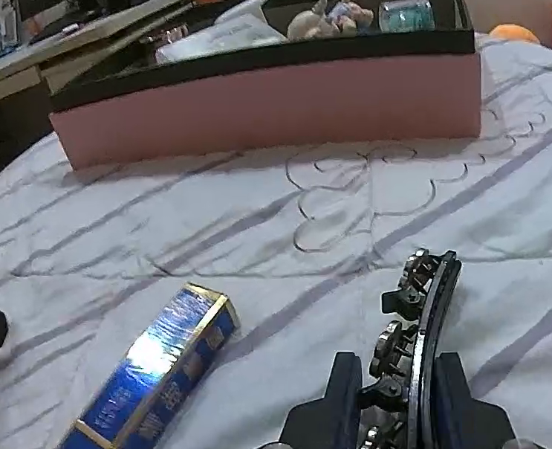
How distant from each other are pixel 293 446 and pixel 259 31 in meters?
0.31

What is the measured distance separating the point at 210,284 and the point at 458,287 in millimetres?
92

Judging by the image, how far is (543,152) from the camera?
189mm

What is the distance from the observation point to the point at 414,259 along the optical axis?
13.3 centimetres

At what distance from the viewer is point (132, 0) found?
1.18 m

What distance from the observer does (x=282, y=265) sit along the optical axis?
0.568 feet

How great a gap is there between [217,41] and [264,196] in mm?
169

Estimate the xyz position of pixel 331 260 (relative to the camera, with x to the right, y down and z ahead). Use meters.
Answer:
(0.021, 0.013, 0.168)

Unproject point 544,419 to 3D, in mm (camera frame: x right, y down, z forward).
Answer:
(66, 50, 94)

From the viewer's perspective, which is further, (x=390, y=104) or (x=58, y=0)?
(x=58, y=0)

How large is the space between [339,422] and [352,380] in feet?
0.06

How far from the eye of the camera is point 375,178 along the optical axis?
204 millimetres

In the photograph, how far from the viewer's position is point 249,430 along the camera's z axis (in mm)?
121

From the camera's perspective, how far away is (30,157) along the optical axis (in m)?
0.37

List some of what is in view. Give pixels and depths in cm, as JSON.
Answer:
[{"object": "blue carton", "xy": [151, 382], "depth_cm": 12.9}]

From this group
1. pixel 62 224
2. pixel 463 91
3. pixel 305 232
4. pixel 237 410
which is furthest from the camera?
pixel 62 224

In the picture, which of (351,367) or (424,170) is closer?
(351,367)

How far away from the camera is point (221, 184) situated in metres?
0.23
